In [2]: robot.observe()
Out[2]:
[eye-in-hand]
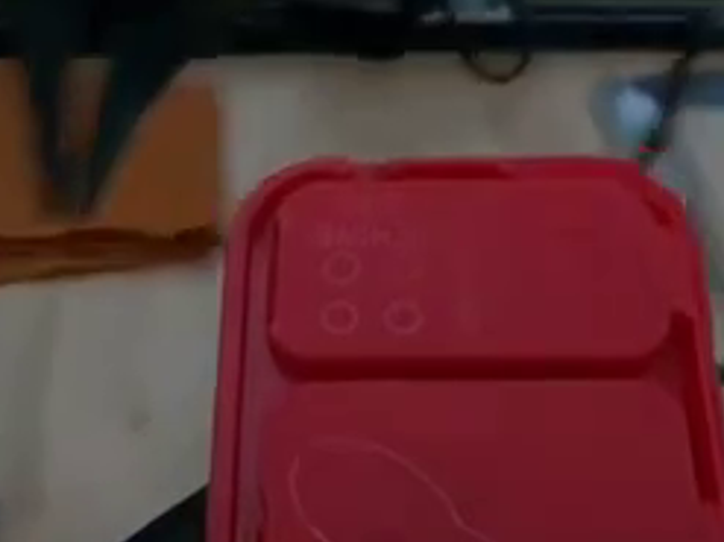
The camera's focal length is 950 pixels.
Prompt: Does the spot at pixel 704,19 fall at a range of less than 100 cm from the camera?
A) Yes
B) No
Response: A

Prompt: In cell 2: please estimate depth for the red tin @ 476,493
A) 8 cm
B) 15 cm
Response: A

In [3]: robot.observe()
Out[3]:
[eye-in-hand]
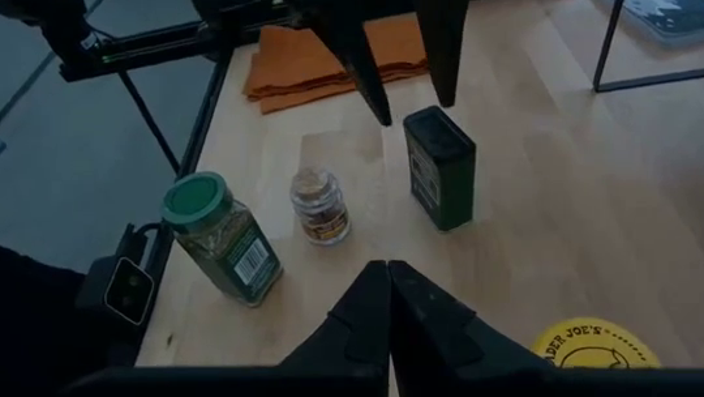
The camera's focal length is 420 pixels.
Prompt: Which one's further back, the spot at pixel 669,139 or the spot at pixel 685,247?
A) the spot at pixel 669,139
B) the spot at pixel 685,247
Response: A

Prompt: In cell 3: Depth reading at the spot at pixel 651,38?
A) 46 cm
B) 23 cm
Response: A

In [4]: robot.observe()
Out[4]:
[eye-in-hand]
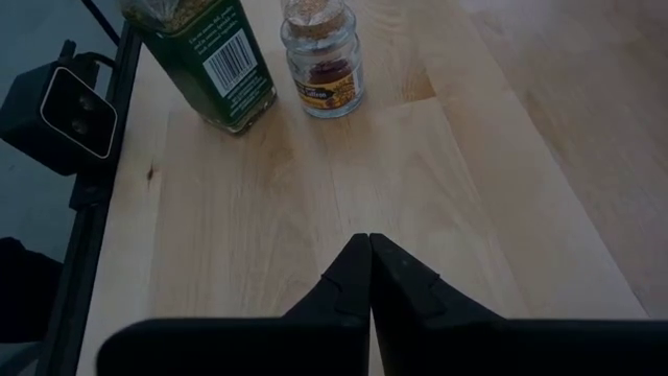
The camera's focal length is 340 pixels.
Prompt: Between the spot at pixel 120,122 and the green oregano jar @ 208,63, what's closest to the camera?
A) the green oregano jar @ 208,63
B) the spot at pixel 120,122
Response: A

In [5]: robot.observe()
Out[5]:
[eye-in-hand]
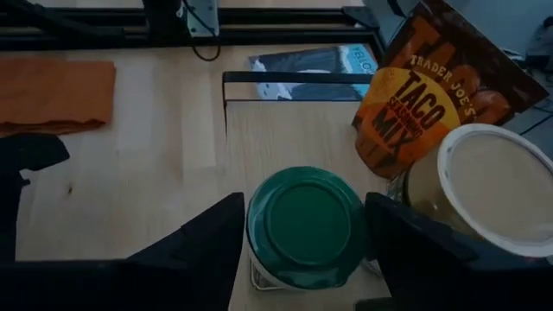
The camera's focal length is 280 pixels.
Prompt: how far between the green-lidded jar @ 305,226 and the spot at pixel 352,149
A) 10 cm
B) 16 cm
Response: B

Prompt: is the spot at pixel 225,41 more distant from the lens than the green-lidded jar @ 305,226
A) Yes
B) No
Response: A

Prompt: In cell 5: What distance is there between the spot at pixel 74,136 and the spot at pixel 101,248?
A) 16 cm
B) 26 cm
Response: A

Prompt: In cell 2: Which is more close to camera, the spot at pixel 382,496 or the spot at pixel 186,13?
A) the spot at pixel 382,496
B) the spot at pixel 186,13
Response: A

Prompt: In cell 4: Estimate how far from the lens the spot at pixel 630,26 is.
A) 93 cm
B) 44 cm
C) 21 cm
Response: C

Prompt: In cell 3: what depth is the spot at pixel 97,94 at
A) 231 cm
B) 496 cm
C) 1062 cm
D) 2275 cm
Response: A

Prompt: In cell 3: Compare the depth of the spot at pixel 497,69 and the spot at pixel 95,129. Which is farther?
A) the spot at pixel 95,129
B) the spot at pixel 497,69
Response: A

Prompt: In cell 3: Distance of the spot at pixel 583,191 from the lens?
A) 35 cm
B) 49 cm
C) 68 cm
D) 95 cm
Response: A

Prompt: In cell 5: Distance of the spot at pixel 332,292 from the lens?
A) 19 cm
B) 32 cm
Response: A

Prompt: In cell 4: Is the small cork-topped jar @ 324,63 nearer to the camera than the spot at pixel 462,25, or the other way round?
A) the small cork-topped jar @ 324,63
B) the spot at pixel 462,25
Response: A

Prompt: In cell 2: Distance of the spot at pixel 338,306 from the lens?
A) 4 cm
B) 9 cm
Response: B

